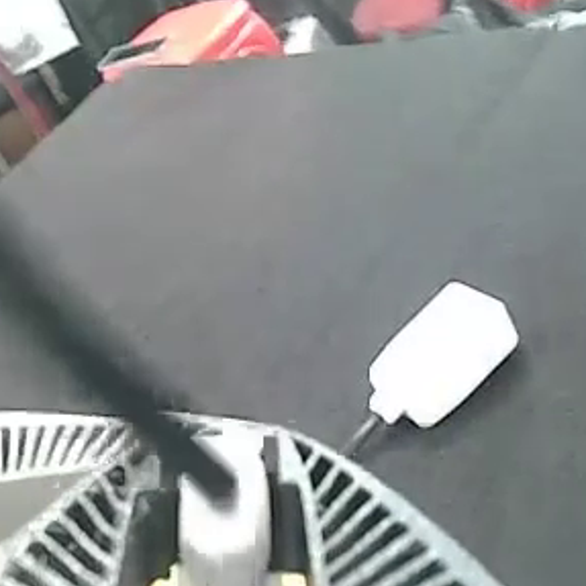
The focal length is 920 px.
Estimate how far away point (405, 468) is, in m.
0.306
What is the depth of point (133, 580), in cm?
10.1
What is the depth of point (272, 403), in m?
0.360
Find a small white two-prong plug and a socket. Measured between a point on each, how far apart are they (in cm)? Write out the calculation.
Small white two-prong plug: pixel (225, 525), depth ≈ 11.5 cm
Socket: pixel (446, 352), depth ≈ 31.7 cm
Offset in the image plane ≈ 6.6 cm
Depth offset = 31.7 - 11.5 = 20.2 cm
Total distance = √(offset in the image plane² + depth offset²) = √(6.6² + 20.2²) = 21.3 cm
